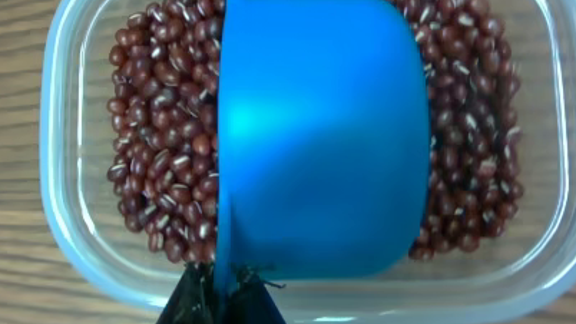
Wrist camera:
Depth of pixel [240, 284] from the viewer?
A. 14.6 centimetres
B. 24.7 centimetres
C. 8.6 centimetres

C

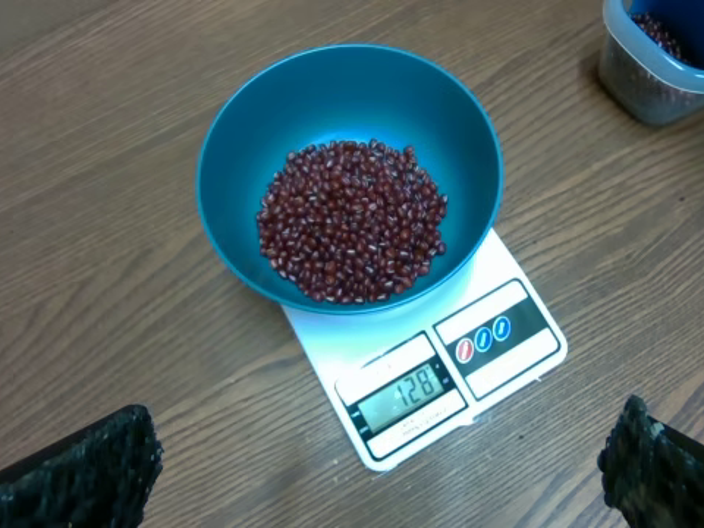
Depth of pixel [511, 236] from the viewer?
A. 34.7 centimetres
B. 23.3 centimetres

A

